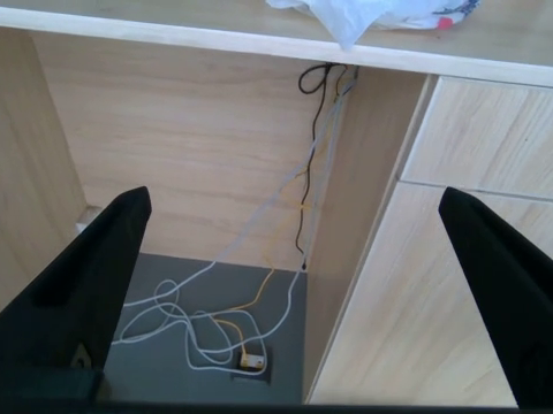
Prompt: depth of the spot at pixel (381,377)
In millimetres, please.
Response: 819 mm

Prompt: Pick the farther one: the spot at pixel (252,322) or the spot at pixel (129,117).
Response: the spot at pixel (252,322)

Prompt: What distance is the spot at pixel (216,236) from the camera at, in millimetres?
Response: 1277 mm

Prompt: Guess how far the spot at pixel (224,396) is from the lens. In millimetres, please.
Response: 1067 mm

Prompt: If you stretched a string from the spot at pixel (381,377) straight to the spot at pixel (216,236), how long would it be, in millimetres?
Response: 678 mm

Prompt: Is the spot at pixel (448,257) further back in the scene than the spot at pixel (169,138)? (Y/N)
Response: N

